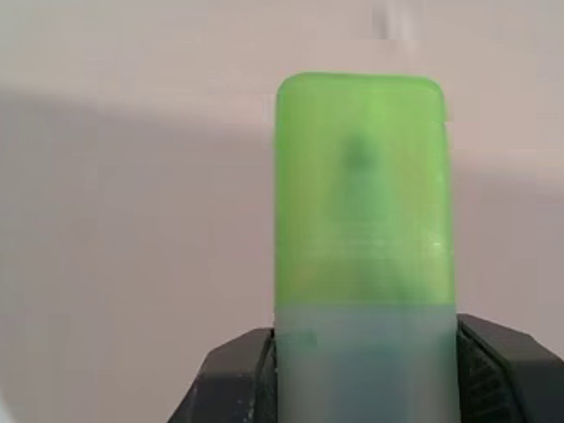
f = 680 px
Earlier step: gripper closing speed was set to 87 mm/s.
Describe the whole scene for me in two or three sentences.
An upright object with a translucent green top and a pale greyish lower section sits between two dark gripper fingers at the bottom of the frame. A darker shape shows faintly through the green part. The background is a plain, light surface with a soft shadow across it, and the image is a bit blurry.
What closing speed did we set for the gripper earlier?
The gripper closing speed was set to 87 mm/s.
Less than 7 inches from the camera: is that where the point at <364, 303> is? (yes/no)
Yes
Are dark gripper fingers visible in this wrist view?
Yes, both sides.
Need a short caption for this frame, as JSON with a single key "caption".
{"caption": "Object with a translucent green top and pale lower part between two dark gripper fingers"}
